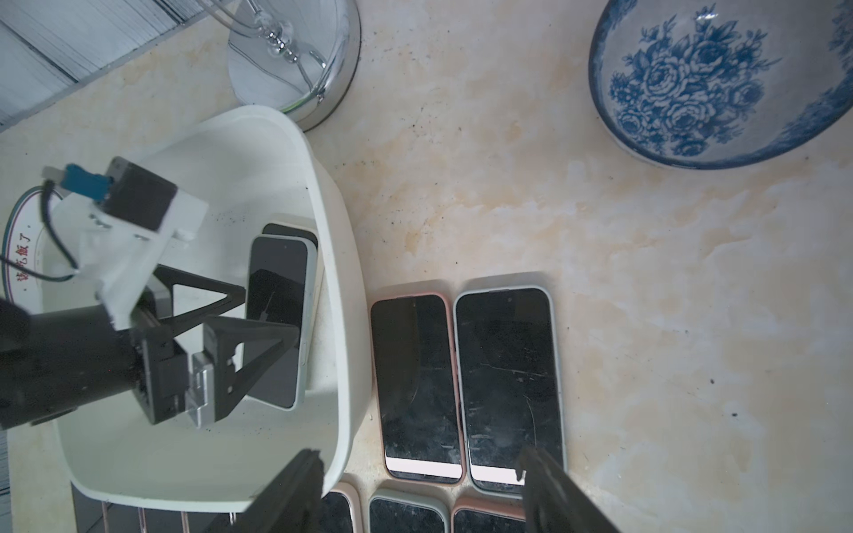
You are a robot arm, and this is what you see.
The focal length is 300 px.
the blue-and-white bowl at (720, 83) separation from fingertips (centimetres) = 25.8
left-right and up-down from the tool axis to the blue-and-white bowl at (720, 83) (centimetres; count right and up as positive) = (18.0, 10.7)
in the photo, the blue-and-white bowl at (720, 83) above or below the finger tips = above
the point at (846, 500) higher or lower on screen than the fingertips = lower
